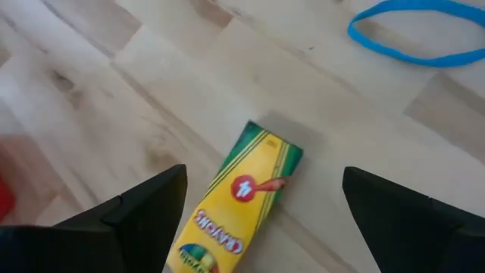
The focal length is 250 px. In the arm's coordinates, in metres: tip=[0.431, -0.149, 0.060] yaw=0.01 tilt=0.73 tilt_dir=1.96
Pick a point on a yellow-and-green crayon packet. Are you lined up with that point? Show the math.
Yellow-and-green crayon packet: pixel (236, 199)
Spot straight below the gripper: (277, 188)
Gap right in the image ≈ -0.023 m
Gap up in the image ≈ -0.006 m
Image right, in the arm's axes = (cos(yaw), sin(yaw)) = (cos(0.01), sin(0.01)) = (1.000, 0.010)
Image up, in the arm's axes = (-sin(yaw), cos(yaw)) = (-0.010, 1.000)
Move = gap right × image right + gap up × image up = -0.023 × (1.000, 0.010) + (-0.006) × (-0.010, 1.000) = (-0.023, -0.006) m
New position = tip + move = (0.431, -0.149) + (-0.023, -0.006) = (0.408, -0.155) m
Length of the move = √((-0.023)² + (-0.006)²) = 0.024 m
Lined up (within 0.02 m)? 0.024 ≥ 0.02, so no
